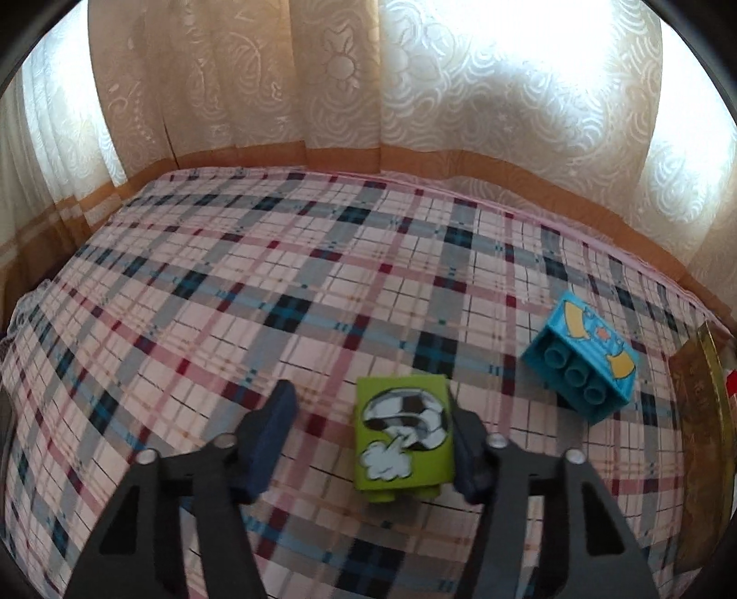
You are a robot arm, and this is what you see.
Input: How much farther from the viewer is the spot at <352, 291> than the spot at <335, 483>?
Output: 0.061 m.
Input: Depth reading at the spot at <242, 206>?
Output: 0.223 m.
Input: Estimate depth: the spot at <492, 397>.
Output: 0.117 m.
Input: Is it more than 0.04 m from the camera to the spot at <435, 532>? (yes/no)
Output: Yes.
Input: how far away is the spot at <374, 332> from the camera in this shot
Output: 0.139 m.
Input: How far away does the spot at <473, 377> sit from the point where this was shot?
Output: 0.123 m.
Input: Please determine how far apart the spot at <435, 532> and the spot at <492, 397> are.
Output: 0.065 m.
